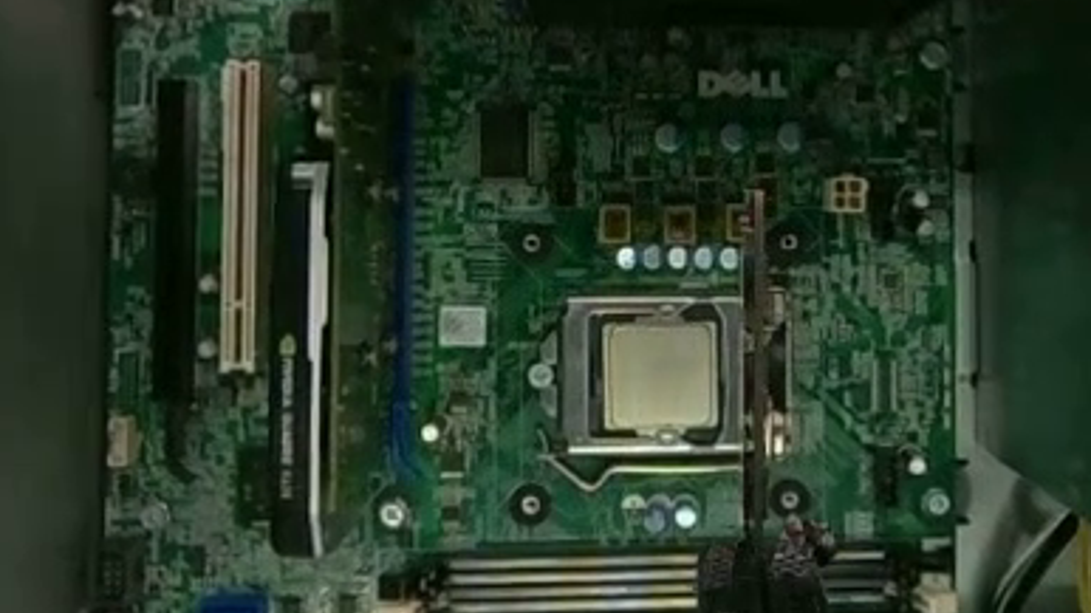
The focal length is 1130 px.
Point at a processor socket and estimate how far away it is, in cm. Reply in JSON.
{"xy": [651, 362], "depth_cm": 32.2}
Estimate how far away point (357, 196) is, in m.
0.27
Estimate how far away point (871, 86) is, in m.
0.34
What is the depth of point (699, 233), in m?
0.33
